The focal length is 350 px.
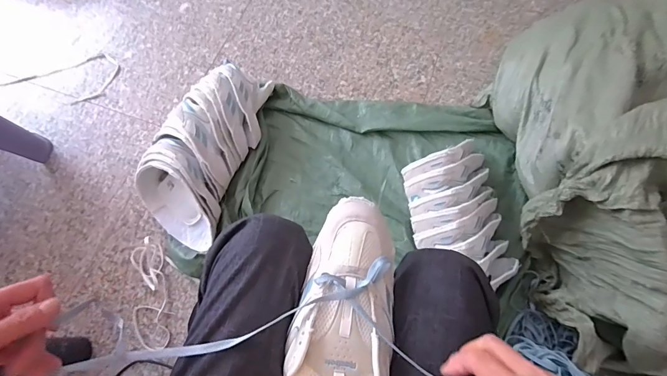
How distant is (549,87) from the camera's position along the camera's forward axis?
0.763m

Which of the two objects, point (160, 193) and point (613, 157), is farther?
point (160, 193)

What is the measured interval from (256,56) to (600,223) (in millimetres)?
936

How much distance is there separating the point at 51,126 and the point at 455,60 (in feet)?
3.713

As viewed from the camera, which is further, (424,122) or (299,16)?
(299,16)

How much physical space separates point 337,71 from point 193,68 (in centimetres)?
41.9

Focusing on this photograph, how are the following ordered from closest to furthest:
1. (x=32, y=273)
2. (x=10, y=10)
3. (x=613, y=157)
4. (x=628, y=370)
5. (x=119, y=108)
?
(x=613, y=157), (x=628, y=370), (x=32, y=273), (x=119, y=108), (x=10, y=10)

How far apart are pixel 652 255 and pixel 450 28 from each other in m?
0.815

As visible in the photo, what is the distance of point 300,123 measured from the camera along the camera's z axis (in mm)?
952

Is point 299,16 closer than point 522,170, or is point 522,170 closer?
point 522,170

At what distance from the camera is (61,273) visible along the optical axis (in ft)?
2.606

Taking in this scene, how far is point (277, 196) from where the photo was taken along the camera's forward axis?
872 mm

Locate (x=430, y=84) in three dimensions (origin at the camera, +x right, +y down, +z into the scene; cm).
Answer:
(28.1, -29.9, 102.0)

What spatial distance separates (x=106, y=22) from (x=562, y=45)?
4.112 feet

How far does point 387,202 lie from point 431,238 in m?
0.180

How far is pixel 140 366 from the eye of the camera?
0.740 m

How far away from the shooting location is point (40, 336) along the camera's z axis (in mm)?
331

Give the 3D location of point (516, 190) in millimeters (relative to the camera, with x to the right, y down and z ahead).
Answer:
(456, 7, 879)

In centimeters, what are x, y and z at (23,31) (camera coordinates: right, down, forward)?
(-91.0, -46.0, 103.8)

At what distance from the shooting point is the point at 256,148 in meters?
0.884

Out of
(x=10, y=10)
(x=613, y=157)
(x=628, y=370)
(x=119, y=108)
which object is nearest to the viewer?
(x=613, y=157)

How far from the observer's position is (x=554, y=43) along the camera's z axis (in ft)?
2.612

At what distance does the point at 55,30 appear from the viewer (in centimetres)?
105.2
